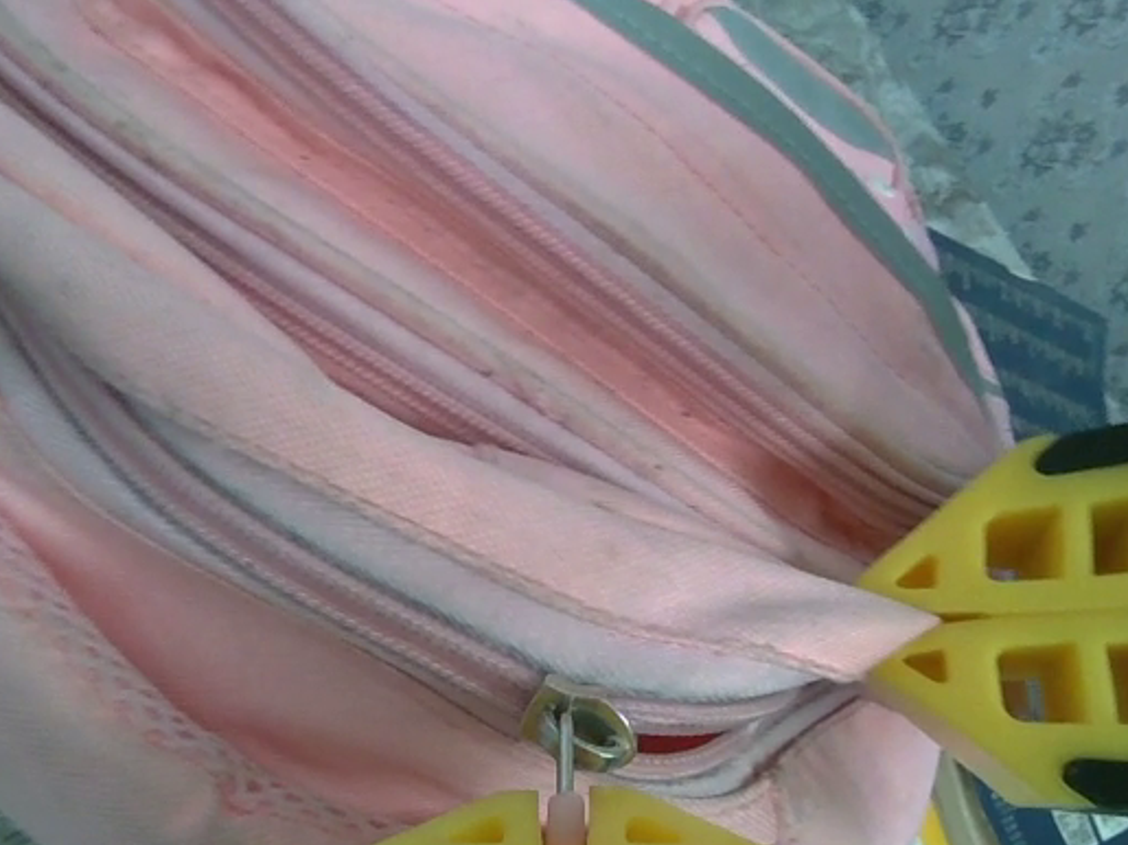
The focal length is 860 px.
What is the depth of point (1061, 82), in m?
0.580
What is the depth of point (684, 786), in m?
0.115
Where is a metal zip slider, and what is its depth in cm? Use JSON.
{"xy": [581, 723], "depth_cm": 9.7}
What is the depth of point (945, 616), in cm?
12.5
